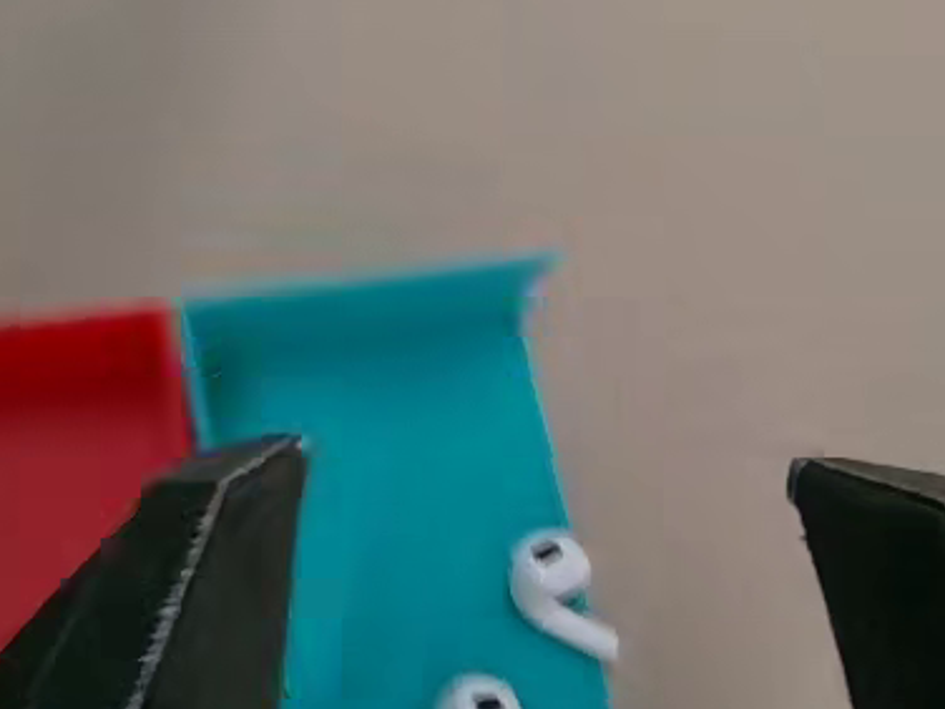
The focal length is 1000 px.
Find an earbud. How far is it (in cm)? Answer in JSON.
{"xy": [549, 574], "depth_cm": 19.7}
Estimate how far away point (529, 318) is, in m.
0.23
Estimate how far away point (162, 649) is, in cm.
6.3
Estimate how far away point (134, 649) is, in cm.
6.3
